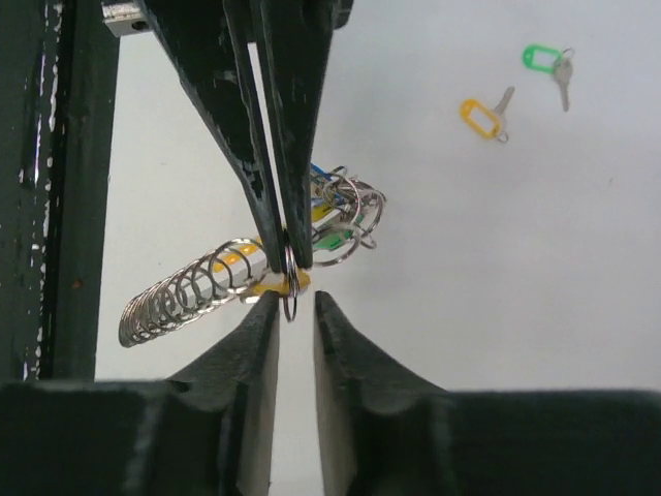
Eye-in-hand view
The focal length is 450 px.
1. Camera-to-point (585, 183) range? Give it in cm. No need to be exact.
51 cm
2. Camera-to-point (383, 144) range? Give it in cm. No need to be exact.
42 cm
3. Camera-to-point (498, 338) range? Give it in cm. No need to be exact.
49 cm
4. Camera-to-point (646, 229) range? Give it in cm. No need to be exact.
55 cm
